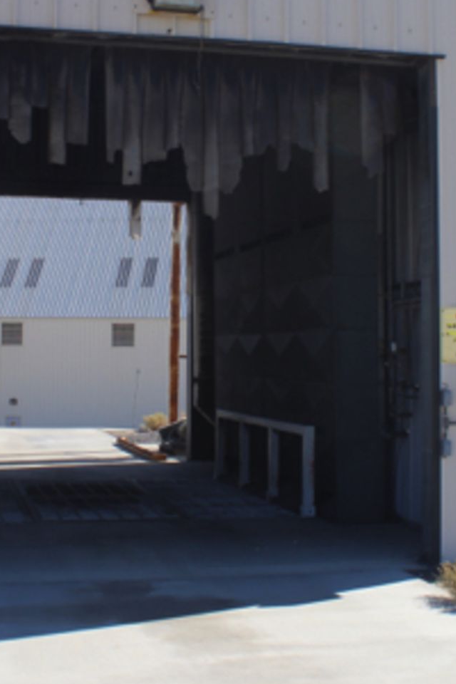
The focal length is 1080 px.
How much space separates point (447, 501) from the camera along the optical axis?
831 centimetres

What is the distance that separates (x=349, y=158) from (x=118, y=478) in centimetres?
634

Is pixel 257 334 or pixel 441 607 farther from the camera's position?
pixel 257 334

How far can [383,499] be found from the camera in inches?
431

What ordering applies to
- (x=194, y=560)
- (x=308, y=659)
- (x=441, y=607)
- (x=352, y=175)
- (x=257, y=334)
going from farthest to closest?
(x=257, y=334) → (x=352, y=175) → (x=194, y=560) → (x=441, y=607) → (x=308, y=659)

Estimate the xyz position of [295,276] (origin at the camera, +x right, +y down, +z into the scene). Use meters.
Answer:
(0.75, -0.74, 12.15)

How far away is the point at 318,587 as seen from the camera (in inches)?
307

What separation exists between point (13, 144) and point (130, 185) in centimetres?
181

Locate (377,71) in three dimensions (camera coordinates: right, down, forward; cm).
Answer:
(133, -240, 948)

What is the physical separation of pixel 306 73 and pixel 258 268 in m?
4.56

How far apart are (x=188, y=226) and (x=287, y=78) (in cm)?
921

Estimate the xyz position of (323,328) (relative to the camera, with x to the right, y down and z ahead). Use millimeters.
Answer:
(985, -149, 11208)

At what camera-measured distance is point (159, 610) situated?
7.03m

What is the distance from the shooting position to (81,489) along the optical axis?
13.6 metres

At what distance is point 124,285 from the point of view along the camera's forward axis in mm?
31626

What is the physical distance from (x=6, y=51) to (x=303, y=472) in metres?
5.14

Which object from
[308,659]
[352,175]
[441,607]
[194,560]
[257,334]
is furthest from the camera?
[257,334]

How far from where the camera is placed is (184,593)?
7520 millimetres

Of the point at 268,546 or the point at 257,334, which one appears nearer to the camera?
the point at 268,546

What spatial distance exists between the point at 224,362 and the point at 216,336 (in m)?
0.71

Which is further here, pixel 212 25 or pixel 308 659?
pixel 212 25

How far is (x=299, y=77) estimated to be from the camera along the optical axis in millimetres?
9252

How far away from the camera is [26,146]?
14952mm
